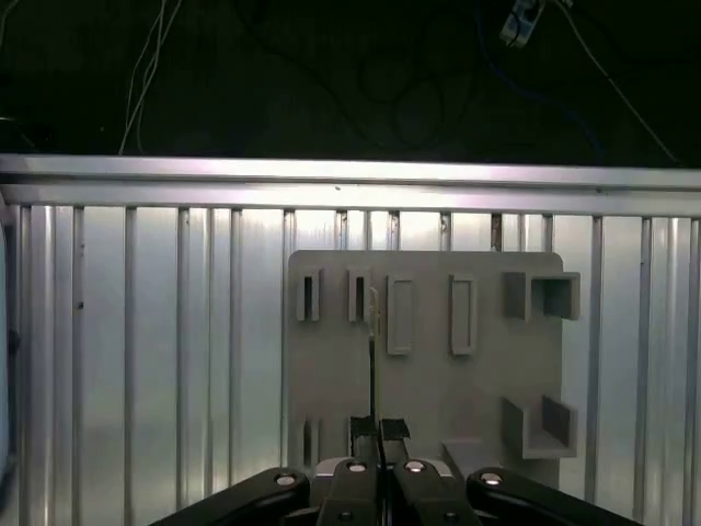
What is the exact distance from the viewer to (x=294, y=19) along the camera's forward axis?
1.144 metres

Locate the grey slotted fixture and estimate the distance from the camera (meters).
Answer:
[427,385], 0.326 meters

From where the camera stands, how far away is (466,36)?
45.48 inches

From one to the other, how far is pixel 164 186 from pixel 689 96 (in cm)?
143.4

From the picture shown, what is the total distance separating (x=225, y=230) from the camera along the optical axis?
329 mm

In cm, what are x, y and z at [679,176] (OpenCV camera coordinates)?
(25.8, -7.2, 33.4)

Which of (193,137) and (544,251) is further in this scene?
(193,137)

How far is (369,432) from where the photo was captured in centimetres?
15.0

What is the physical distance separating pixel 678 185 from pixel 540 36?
103.4 centimetres

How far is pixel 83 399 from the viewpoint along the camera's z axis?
32.7 cm

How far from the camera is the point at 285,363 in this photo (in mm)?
332

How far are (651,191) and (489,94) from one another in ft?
3.064

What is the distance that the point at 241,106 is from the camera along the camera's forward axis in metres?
1.145

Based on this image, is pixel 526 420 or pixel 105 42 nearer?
pixel 526 420

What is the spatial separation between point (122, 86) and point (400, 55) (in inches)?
29.30

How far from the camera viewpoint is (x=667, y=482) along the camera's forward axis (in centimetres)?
33.8

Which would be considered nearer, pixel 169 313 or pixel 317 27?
pixel 169 313

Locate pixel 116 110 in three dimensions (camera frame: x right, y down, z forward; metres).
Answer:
(-0.616, -0.423, 1.141)
